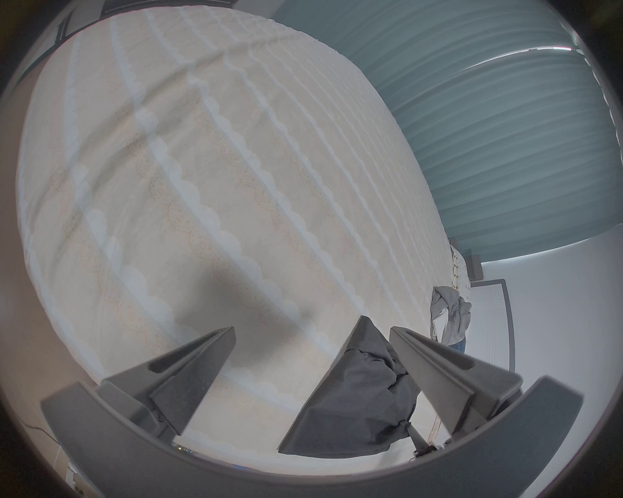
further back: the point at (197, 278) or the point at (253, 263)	the point at (253, 263)
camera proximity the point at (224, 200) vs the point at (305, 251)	the point at (224, 200)
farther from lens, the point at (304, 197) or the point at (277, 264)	the point at (304, 197)
